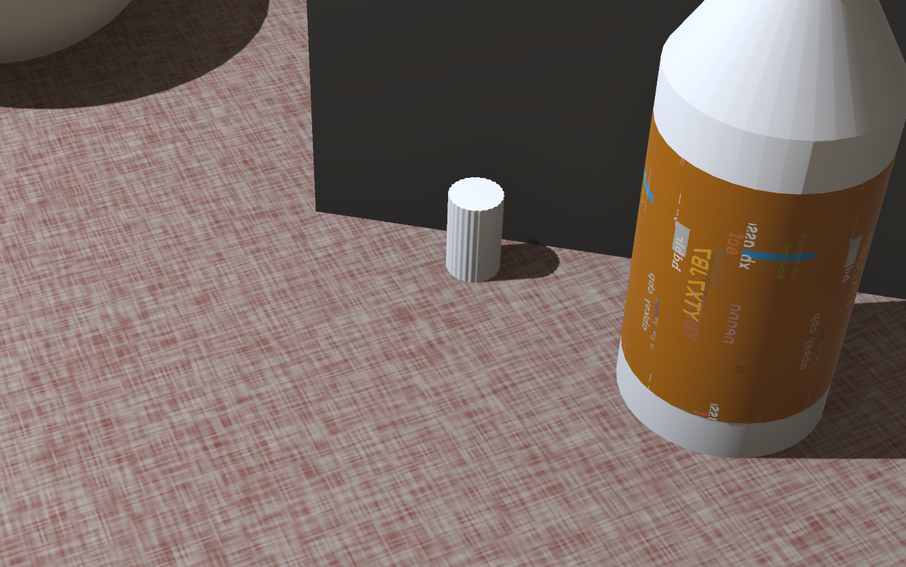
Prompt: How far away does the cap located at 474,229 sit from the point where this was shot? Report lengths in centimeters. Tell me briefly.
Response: Approximately 47.1 cm.

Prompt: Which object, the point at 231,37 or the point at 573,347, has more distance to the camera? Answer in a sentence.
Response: The point at 231,37 is further away.

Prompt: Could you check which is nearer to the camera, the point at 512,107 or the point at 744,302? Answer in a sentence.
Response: It looks like the point at 744,302 is nearer.

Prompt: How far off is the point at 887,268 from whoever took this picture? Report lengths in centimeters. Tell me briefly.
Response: Around 47.9 cm.

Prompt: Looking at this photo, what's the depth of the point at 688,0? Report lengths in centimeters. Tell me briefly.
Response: About 43.1 cm.

